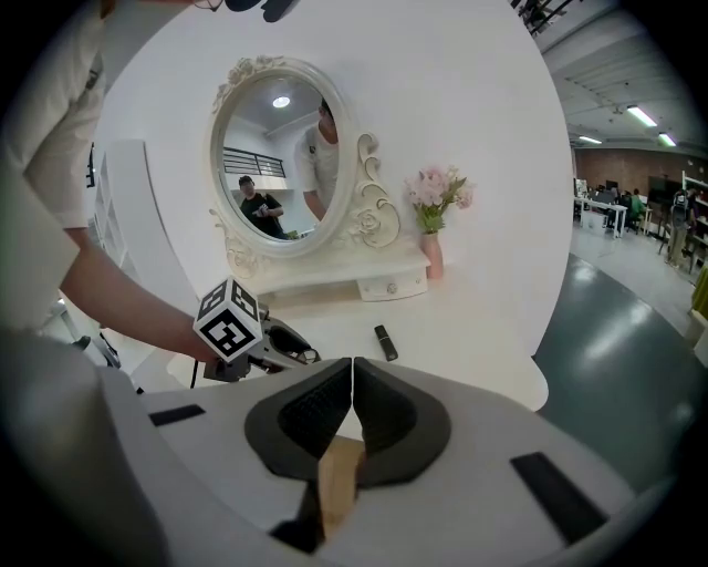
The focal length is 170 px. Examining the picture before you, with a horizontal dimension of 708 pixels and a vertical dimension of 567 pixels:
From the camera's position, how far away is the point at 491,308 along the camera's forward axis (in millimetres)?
298

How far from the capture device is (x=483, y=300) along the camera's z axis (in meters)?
0.33

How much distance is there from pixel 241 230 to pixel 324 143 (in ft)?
1.31

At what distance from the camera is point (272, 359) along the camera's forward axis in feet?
0.71

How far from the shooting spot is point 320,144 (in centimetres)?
39.8

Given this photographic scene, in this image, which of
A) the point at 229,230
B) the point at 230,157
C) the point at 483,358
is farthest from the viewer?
the point at 230,157

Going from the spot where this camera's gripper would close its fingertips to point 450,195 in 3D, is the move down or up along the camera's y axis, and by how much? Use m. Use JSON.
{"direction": "up", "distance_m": 0.226}

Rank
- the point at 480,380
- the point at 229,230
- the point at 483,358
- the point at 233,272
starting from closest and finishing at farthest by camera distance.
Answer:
1. the point at 480,380
2. the point at 483,358
3. the point at 229,230
4. the point at 233,272

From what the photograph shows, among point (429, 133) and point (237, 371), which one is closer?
point (237, 371)

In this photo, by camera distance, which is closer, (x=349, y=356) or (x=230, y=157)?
(x=349, y=356)

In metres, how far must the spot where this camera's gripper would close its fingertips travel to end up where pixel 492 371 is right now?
0.24

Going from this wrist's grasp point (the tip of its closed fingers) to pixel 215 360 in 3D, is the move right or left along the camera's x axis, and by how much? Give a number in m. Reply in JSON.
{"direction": "left", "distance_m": 0.208}

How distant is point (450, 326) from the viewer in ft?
0.96

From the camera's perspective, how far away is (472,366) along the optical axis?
8.28 inches

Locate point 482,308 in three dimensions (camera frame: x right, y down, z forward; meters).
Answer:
(0.268, 0.057, 0.304)

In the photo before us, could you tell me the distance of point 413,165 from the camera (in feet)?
1.22

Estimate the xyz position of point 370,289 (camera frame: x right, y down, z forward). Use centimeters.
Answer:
(3.5, 2.1, 42.0)

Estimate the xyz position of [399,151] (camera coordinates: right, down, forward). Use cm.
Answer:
(11.2, -33.4, 36.0)

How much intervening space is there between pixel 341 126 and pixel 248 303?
1.502 feet

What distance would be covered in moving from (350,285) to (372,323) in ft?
0.69

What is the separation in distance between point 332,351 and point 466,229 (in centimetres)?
48.0

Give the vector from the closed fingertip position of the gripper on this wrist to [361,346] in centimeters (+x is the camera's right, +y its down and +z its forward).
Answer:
(1.7, 7.3, 20.9)

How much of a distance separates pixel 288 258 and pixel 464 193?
1.727ft

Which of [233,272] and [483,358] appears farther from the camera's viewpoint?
[233,272]

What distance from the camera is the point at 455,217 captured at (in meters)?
0.42

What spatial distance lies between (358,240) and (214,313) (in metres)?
0.40

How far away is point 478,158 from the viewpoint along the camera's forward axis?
0.33 metres
